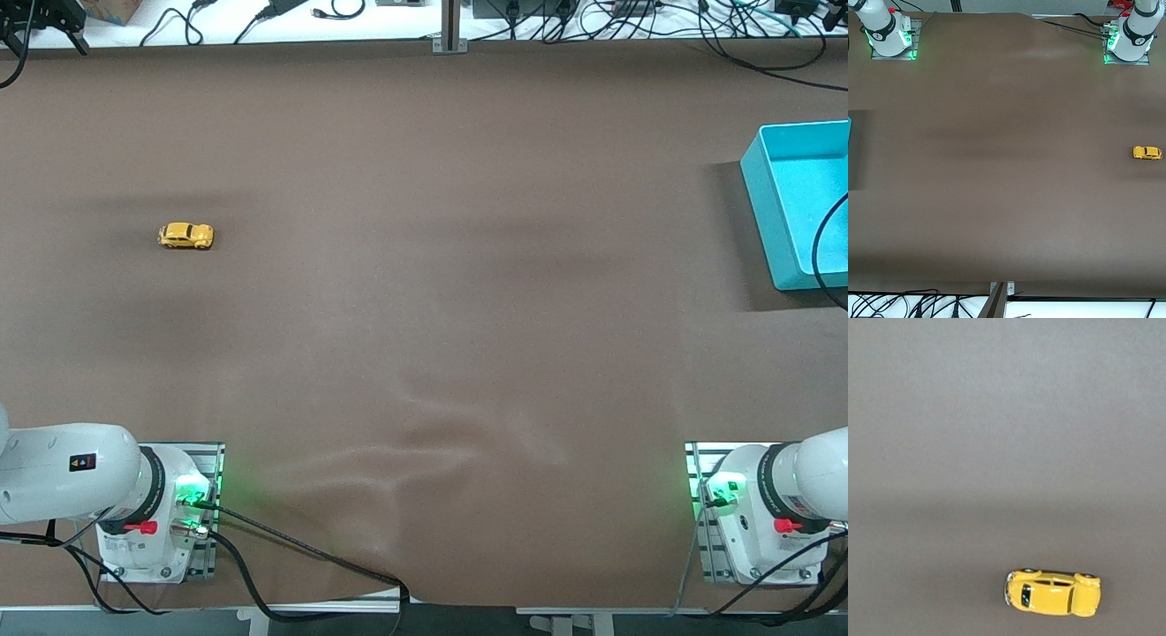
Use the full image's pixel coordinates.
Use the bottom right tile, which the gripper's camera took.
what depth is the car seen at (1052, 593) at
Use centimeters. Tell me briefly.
In this image, the depth of the car seen at (1052, 593) is roughly 51.1 cm.

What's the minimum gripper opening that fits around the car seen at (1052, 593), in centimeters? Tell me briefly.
The true width of the car seen at (1052, 593) is 4.8 cm.

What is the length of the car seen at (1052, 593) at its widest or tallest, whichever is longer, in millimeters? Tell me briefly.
The estimate for the length of the car seen at (1052, 593) is 109 mm.

